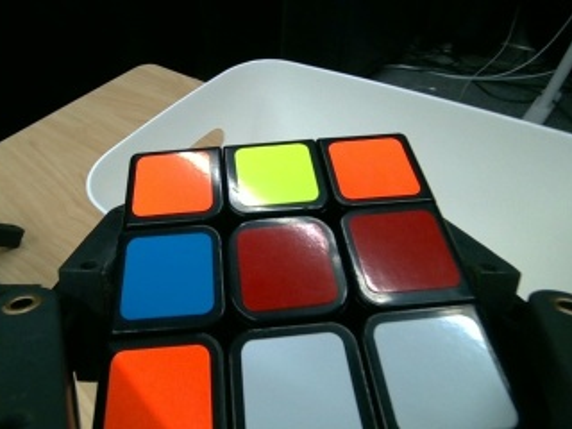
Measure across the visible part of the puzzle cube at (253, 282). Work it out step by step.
Actual size ≈ 6.5 cm
Opposite edges: (115, 284), (469, 280)
Apparent size = sqrt((469 - 115)^2 + (284 - 280)^2) = 354 px
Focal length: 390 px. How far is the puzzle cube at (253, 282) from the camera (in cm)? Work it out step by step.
Depth = focal length * actual size / apparent size = 390 * 6.5 / 354 = 7.2 cm
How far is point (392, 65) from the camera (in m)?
1.787
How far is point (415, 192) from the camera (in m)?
0.082
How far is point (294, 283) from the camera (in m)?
0.071
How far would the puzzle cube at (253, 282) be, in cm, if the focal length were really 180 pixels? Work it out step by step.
Depth = focal length * actual size / apparent size = 180 * 6.5 / 354 = 3.3 cm
